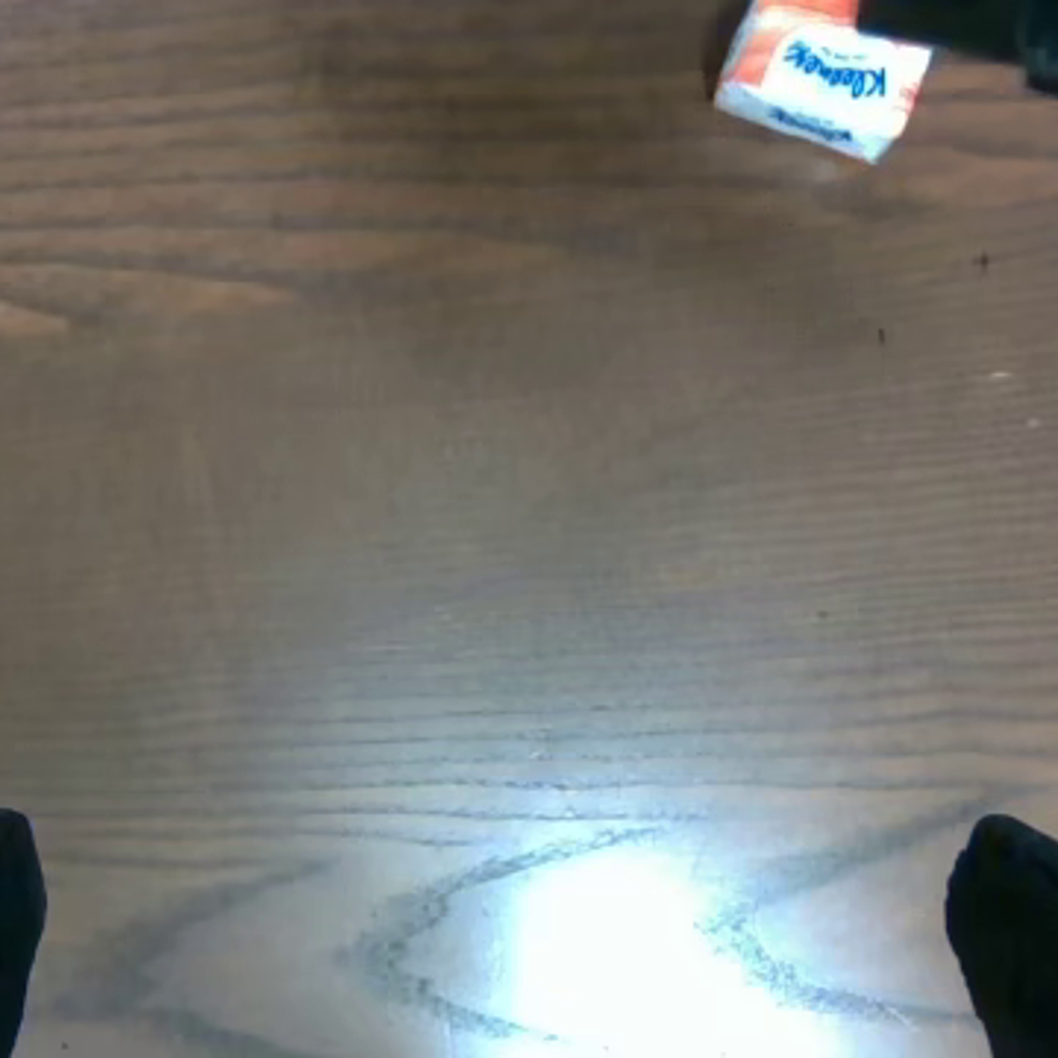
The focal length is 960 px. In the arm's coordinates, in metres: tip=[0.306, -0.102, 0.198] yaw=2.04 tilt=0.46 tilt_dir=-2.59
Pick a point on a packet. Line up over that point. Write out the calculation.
Packet: at (818, 77)
Going straight down, the gripper lands at: (511, 638)
Offset right in the image ≈ 0.085 m
Offset up in the image ≈ 0.162 m
Image right, in the arm's axes = (cos(yaw), sin(yaw)) = (cos(2.04), sin(2.04)) = (-0.452, 0.892)
Image up, in the arm's axes = (-sin(yaw), cos(yaw)) = (-0.892, -0.452)
Move = offset right · image right + offset up · image up = 0.085 · (-0.452, 0.892) + 0.162 · (-0.892, -0.452) = (-0.183, 0.003) m
New position = tip + move = (0.306, -0.102) + (-0.183, 0.003) = (0.123, -0.099) m
Distance to move = √((-0.183)² + 0.003²) = 0.183 m
Lined up already (within 0.02 m)? 0.183 ≥ 0.02, so no
